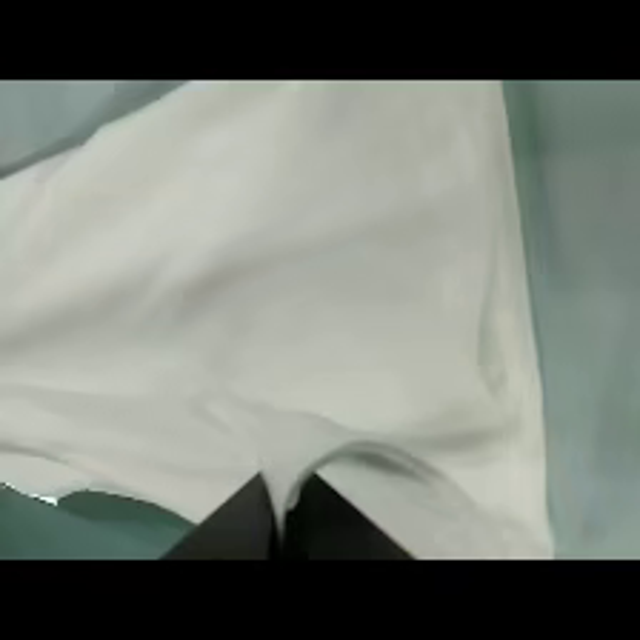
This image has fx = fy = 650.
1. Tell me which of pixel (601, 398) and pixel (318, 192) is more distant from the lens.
pixel (318, 192)
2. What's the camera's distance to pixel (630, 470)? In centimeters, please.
19.4 centimetres
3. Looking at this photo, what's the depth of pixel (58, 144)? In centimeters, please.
34.9 centimetres
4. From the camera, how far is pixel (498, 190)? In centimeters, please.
20.0 centimetres
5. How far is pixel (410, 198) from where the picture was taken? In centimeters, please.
22.0 centimetres
